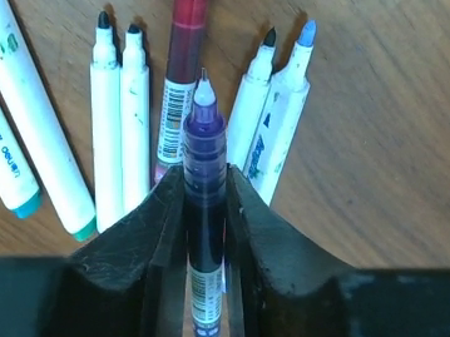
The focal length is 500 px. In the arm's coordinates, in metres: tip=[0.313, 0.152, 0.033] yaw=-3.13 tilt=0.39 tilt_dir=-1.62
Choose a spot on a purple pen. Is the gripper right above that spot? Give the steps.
Purple pen: pixel (202, 139)
Spot straight below the gripper: (203, 174)
Error right in the picture: about -0.001 m
Error up in the picture: about 0.033 m
Picture right, in the arm's axes = (cos(yaw), sin(yaw)) = (cos(-3.13), sin(-3.13)) = (-1.000, -0.012)
Picture up, in the arm's axes = (-sin(yaw), cos(yaw)) = (0.012, -1.000)
Move = error right * picture right + error up * picture up = -0.001 * (-1.000, -0.012) + 0.033 * (0.012, -1.000) = (0.001, -0.033) m
New position = tip + move = (0.313, 0.152) + (0.001, -0.033) = (0.314, 0.119) m
Length of the move = sqrt(0.001^2 + (-0.033)^2) = 0.033 m
Lined up (within 0.02 m)? 0.033 >= 0.02, so no
